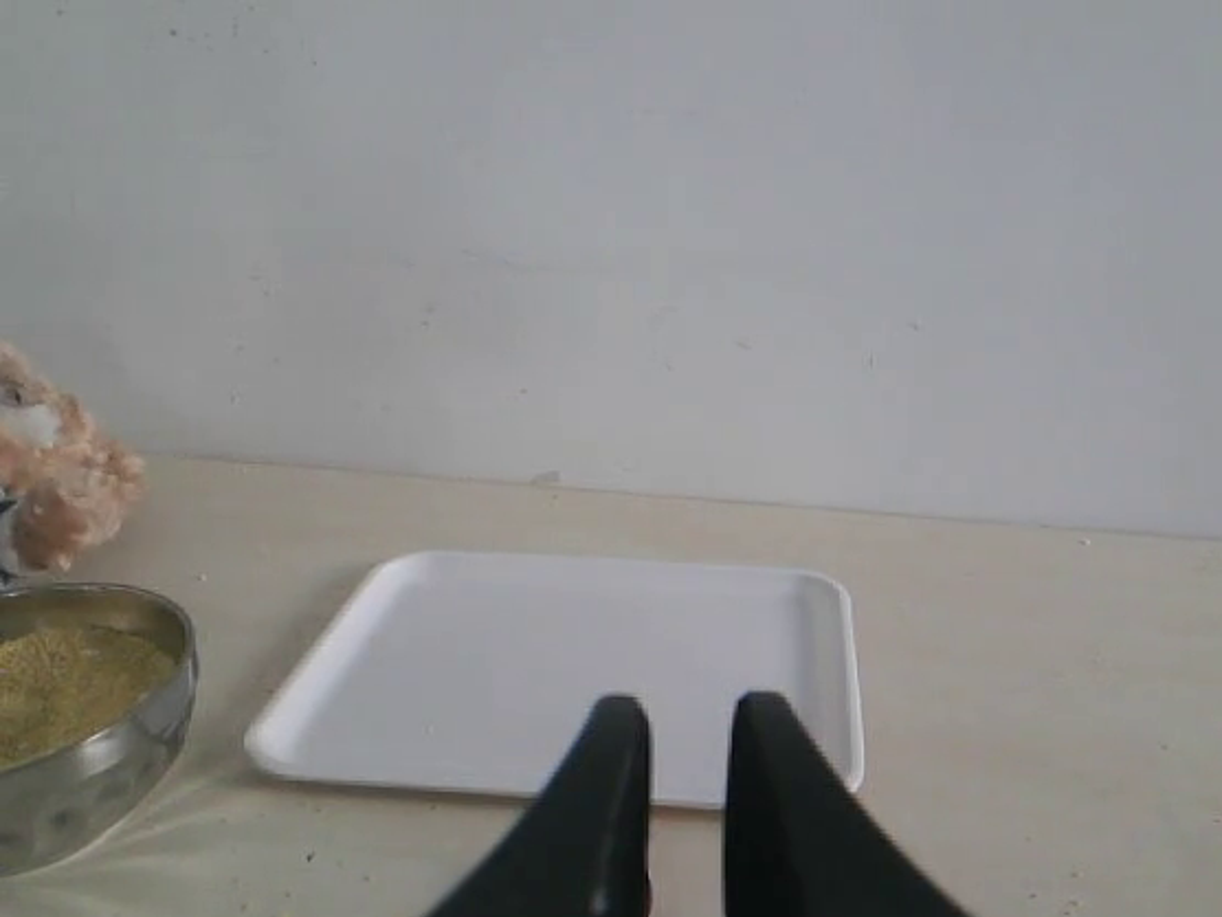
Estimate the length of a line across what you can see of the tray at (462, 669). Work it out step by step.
Physical size ≈ 26.0 cm
Opposite edges: (300, 662), (857, 695)
Size in the image = sqrt((857 - 300)^2 + (695 - 662)^2) = 558 px
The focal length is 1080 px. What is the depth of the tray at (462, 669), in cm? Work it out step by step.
Depth = focal length * physical size / size in the image = 1080 * 26.0 / 558 = 50.3 cm
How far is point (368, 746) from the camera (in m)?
0.469
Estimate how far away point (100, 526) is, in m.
0.574
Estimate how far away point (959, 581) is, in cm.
61.4
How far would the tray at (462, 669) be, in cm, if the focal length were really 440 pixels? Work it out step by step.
Depth = focal length * physical size / size in the image = 440 * 26.0 / 558 = 20.5 cm
